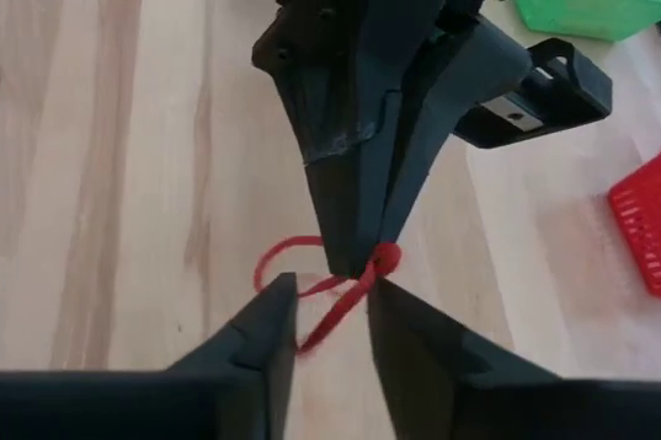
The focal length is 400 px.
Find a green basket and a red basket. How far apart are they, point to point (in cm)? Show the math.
Green basket: at (601, 17), depth ≈ 36.3 cm
Red basket: at (650, 196), depth ≈ 28.5 cm
Difference across the image ≈ 17.0 cm
Depth difference = 36.3 − 28.5 = 7.8 cm
Distance = √(difference across the image² + depth difference²) = √(17.0² + 7.8²) = 18.7 cm
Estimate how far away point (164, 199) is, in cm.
22.4
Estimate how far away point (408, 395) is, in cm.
7.7
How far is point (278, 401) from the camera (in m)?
0.069
